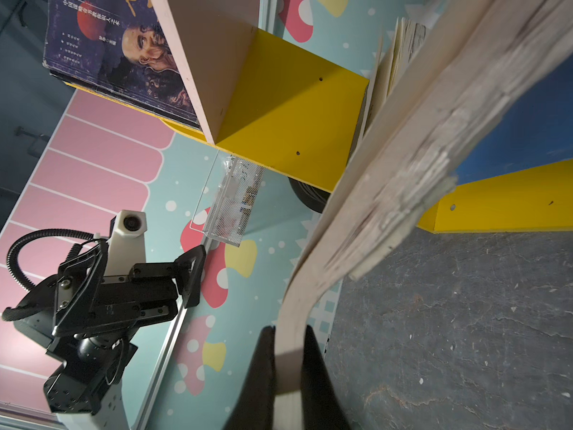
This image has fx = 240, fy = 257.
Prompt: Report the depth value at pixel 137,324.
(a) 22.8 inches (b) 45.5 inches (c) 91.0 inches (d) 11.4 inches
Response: (d)

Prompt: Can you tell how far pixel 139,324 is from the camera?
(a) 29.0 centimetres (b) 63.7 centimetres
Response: (a)

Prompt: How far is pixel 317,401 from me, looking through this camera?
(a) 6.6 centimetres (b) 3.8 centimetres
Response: (a)

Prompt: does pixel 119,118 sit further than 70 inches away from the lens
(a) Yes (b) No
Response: (b)

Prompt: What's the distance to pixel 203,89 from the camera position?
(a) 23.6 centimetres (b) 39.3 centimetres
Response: (a)

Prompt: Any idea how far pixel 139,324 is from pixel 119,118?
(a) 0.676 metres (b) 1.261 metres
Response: (a)

